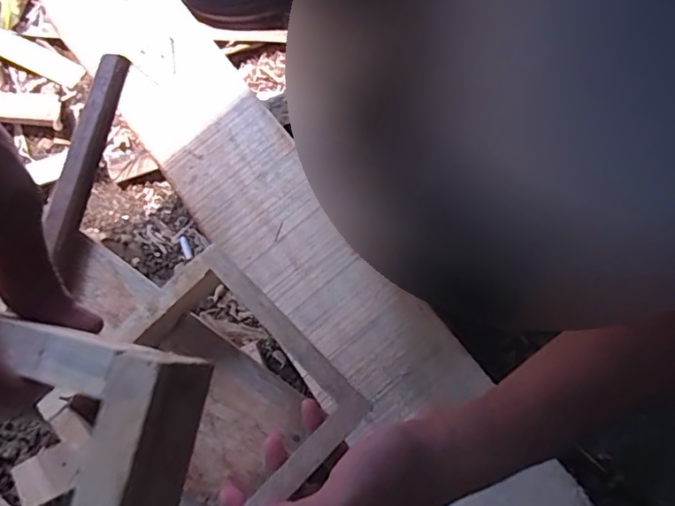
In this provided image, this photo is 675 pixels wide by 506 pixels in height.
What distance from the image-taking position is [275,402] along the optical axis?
15.49 inches

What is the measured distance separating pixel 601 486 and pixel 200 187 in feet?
1.457

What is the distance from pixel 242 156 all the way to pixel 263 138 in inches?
1.03

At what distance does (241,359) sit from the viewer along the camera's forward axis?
40.4 centimetres

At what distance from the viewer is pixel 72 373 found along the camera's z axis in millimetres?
169

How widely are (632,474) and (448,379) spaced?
0.190 meters

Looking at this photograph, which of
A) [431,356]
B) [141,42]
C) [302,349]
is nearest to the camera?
[302,349]

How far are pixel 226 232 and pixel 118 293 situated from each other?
0.134 m

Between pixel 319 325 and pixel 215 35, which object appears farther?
pixel 215 35

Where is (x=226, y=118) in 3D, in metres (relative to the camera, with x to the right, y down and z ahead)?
(-0.110, -0.133, 0.528)

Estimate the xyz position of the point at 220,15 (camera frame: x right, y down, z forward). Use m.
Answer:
(-0.123, -0.248, 0.549)

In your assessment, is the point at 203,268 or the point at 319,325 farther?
the point at 319,325

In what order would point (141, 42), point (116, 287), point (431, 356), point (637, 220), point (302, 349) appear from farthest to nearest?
point (141, 42), point (431, 356), point (116, 287), point (302, 349), point (637, 220)

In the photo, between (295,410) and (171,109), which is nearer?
(295,410)

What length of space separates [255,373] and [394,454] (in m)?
0.130

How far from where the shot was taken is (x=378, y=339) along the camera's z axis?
0.490m

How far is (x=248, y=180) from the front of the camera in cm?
51.8

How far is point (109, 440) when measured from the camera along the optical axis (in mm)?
158

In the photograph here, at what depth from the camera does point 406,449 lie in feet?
1.013

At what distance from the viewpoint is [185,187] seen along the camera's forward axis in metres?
0.523

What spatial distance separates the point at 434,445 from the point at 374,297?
19.7cm

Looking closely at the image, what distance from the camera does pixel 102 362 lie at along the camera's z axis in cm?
16.6

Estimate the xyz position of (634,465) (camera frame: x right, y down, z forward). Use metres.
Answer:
(0.260, 0.185, 0.518)
